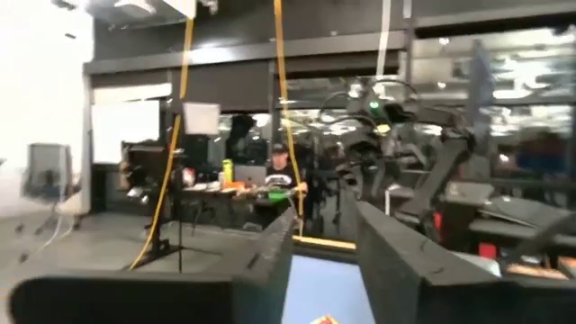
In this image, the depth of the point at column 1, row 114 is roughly 131.0 inches.
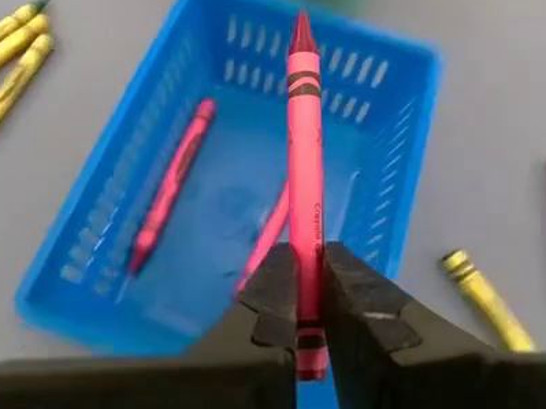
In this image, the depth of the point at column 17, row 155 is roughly 8.3 inches.
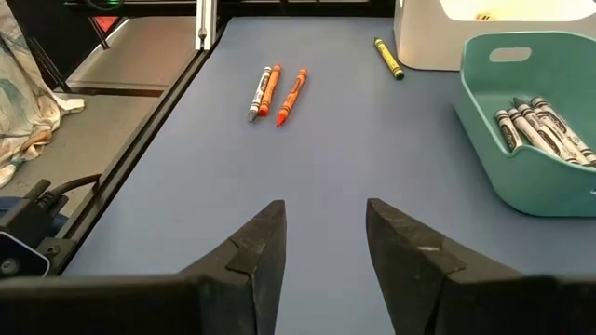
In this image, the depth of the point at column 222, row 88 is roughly 13.1 inches.
